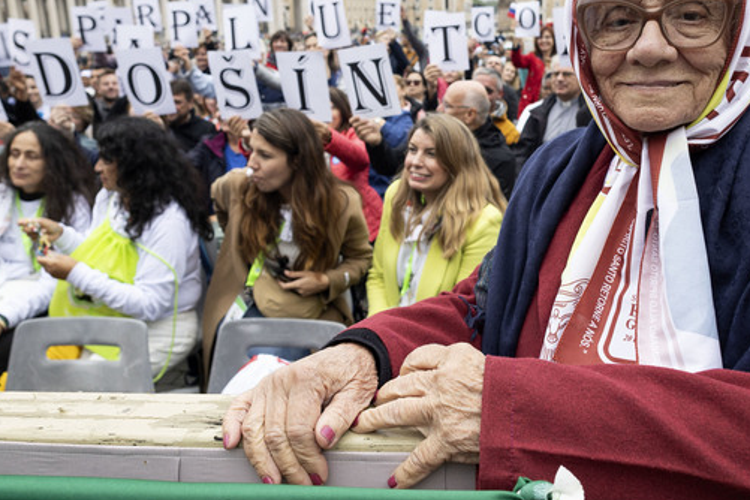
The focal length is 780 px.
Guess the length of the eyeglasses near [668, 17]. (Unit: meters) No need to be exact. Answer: Approximately 0.14 m.
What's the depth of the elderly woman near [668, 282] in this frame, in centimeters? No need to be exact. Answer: Somewhere near 69 cm.
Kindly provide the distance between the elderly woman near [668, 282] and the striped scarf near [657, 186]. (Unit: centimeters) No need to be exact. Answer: 9 cm
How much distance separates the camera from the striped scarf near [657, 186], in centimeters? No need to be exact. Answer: The striped scarf near [657, 186] sits about 72 cm away.
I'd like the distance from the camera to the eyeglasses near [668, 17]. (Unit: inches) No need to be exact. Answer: Its depth is about 29 in.
